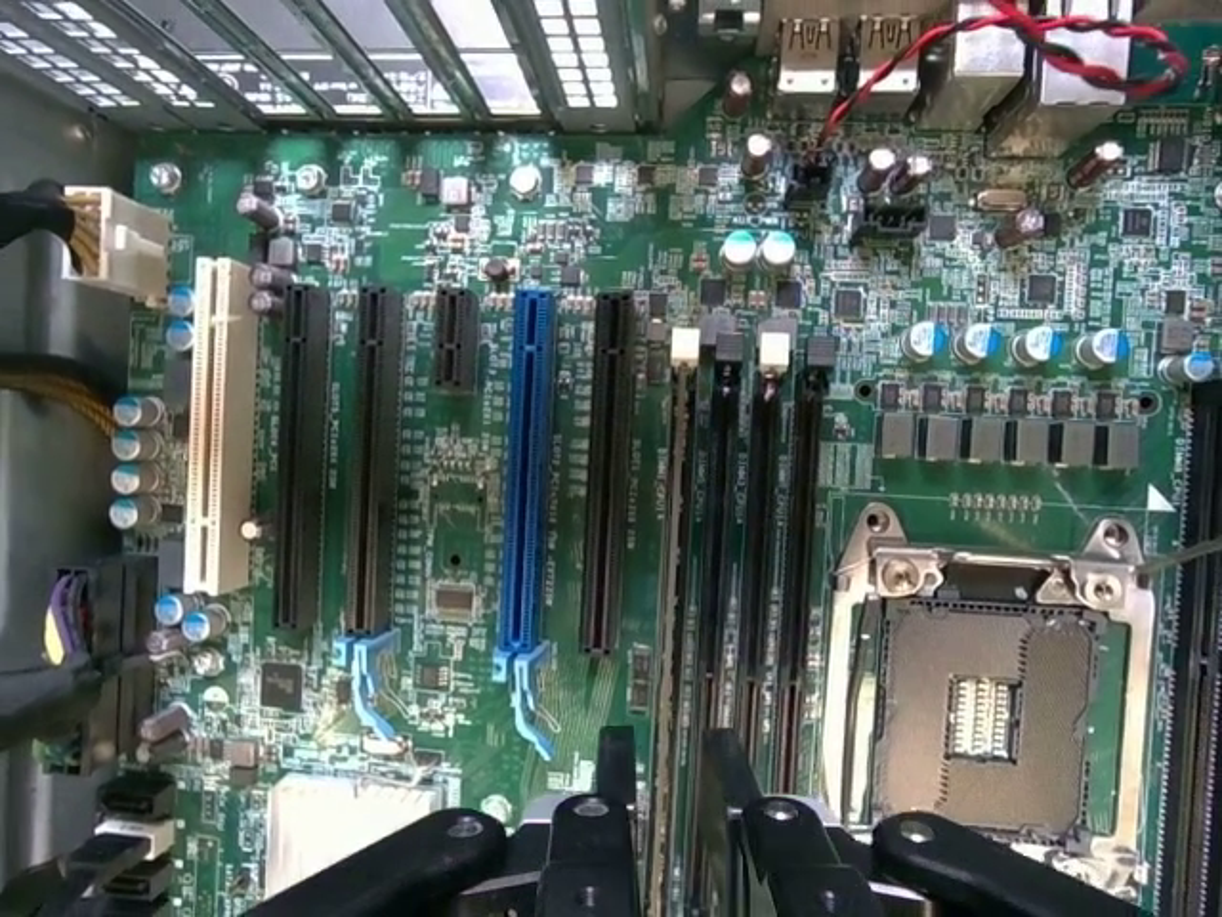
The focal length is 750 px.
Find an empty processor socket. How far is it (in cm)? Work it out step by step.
Location: (984, 698)
Endpoints: (883, 708), (1079, 722)
Size in pixels = √((1079 − 883)² + (722 − 708)²) = 196 px
Real size ≈ 4.7 cm
Distance from the camera = focal length × real size / size in pixels = 750 × 4.7 / 196 = 18.0 cm
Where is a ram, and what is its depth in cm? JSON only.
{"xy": [671, 616], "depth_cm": 19.1}
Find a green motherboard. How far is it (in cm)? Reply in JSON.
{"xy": [461, 518], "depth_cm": 19.9}
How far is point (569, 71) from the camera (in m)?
0.163
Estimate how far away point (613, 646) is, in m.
0.191
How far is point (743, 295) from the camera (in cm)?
19.0
